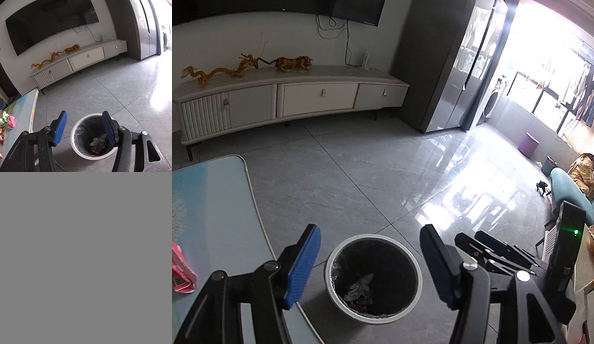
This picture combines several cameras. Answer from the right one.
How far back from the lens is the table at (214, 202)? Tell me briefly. 22.7 centimetres, roughly.
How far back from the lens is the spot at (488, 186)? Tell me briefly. 150.7 centimetres, roughly.
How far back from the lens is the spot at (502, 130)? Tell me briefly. 322.1 centimetres, roughly.
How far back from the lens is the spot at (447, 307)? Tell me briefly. 63.9 centimetres, roughly.
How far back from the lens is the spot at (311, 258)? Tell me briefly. 9.0 centimetres, roughly.
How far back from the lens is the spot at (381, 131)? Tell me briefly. 160.9 centimetres, roughly.
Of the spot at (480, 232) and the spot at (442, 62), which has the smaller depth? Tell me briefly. The nearer one is the spot at (480, 232).
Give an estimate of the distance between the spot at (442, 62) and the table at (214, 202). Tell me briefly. approx 174.1 centimetres
